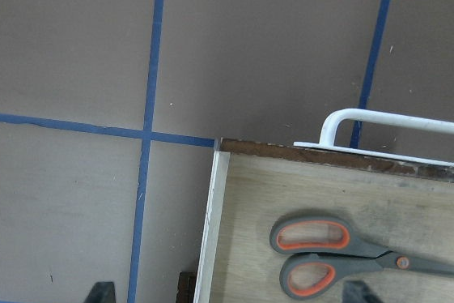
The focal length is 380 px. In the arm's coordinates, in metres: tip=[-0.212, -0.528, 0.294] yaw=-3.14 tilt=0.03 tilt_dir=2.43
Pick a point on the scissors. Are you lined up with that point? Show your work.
Scissors: at (327, 250)
Spot straight below the gripper: (216, 205)
Gap right in the image: about 0.099 m
Gap up in the image: about -0.052 m
Image right, in the arm's axes = (cos(yaw), sin(yaw)) = (cos(-3.14), sin(-3.14)) = (-1.000, -0.002)
Image up, in the arm's axes = (-sin(yaw), cos(yaw)) = (0.002, -1.000)
Move = gap right * image right + gap up * image up = 0.099 * (-1.000, -0.002) + (-0.052) * (0.002, -1.000) = (-0.099, 0.052) m
Target = tip + move = (-0.212, -0.528) + (-0.099, 0.052) = (-0.311, -0.476) m
Distance to move = sqrt((-0.099)^2 + 0.052^2) = 0.112 m
Lined up (within 0.02 m)? 0.112 >= 0.02, so no
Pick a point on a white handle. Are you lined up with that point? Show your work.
White handle: at (358, 114)
Spot straight below the gripper: (216, 205)
Gap right in the image: about 0.108 m
Gap up in the image: about 0.066 m
Image right, in the arm's axes = (cos(yaw), sin(yaw)) = (cos(-3.14), sin(-3.14)) = (-1.000, -0.002)
Image up, in the arm's axes = (-sin(yaw), cos(yaw)) = (0.002, -1.000)
Move = gap right * image right + gap up * image up = 0.108 * (-1.000, -0.002) + 0.066 * (0.002, -1.000) = (-0.108, -0.066) m
Target = tip + move = (-0.212, -0.528) + (-0.108, -0.066) = (-0.320, -0.594) m
Distance to move = sqrt((-0.108)^2 + (-0.066)^2) = 0.127 m
Lined up (within 0.02 m)? 0.127 >= 0.02, so no
